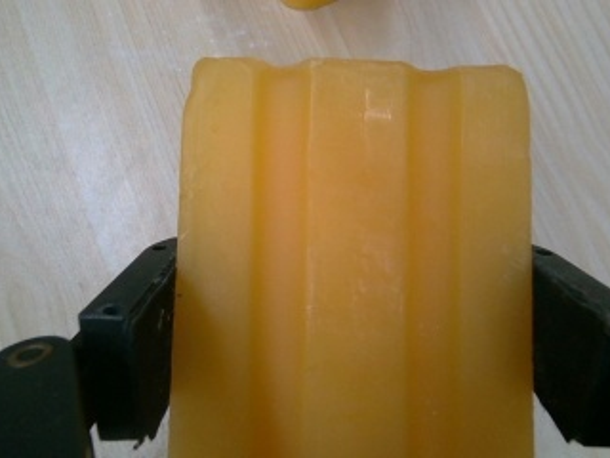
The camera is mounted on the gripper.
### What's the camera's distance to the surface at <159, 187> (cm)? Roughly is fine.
16 centimetres

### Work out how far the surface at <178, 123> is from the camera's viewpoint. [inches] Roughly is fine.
7 inches

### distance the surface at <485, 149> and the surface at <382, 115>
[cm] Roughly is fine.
2 centimetres

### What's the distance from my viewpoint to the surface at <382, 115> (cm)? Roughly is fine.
8 centimetres

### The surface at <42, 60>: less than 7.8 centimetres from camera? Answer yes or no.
No

